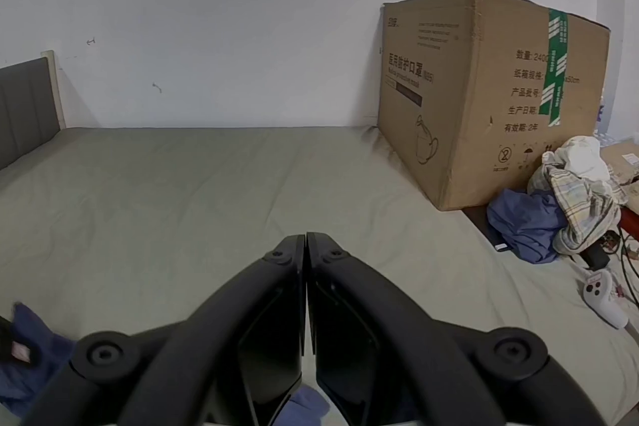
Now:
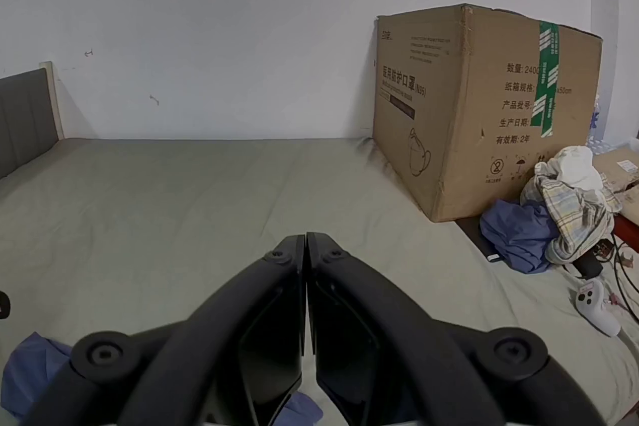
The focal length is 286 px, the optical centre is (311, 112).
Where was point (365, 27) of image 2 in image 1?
[370, 16]
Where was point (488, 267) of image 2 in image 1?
[496, 256]
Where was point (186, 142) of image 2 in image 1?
[189, 130]
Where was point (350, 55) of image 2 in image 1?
[356, 42]
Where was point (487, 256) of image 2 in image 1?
[495, 245]
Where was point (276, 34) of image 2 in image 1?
[281, 21]
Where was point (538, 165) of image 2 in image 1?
[546, 154]
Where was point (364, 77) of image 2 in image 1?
[369, 65]
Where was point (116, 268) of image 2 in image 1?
[118, 257]
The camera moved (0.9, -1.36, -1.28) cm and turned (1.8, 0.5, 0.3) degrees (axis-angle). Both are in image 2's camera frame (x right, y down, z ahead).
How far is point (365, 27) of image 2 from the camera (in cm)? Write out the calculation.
In image 1: (370, 16)
Lens distortion: small
Corrected for the turn = (370, 16) rotated by (-1.8, -0.5, -0.3) degrees = (366, 26)
Shift in x = 366 − 365 = 1 px, too small to triangulate
Depth ≈ 109.3 cm
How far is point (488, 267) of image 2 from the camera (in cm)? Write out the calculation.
In image 1: (496, 256)
Lens distortion: too large to triangulate
Depth ≈ 44.8 cm
